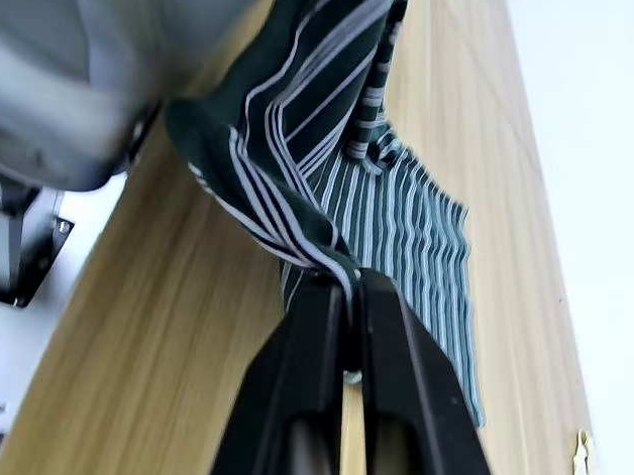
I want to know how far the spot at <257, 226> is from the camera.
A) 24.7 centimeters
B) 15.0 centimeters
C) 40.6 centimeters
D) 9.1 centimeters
D)
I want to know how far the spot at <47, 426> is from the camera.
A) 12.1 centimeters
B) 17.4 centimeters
A)
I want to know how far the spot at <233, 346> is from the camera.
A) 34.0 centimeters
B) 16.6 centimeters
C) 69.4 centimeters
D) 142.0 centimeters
B)
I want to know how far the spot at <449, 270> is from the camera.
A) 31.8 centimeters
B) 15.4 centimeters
A)
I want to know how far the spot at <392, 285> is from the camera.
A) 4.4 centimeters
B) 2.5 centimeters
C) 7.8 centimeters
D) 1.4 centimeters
C)
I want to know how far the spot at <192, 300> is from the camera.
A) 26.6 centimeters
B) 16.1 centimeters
B)
